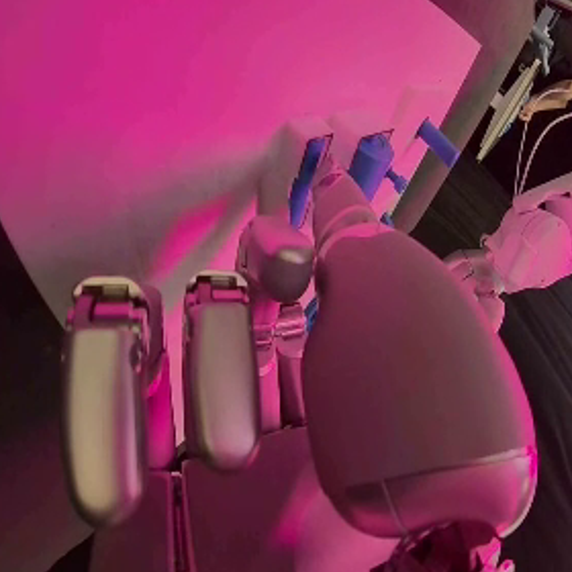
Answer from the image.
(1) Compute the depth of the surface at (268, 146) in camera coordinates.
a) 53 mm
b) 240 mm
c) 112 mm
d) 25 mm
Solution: c
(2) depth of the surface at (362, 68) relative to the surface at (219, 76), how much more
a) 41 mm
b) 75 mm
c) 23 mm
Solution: a
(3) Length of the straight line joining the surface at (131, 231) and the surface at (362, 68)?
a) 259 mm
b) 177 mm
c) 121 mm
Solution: c
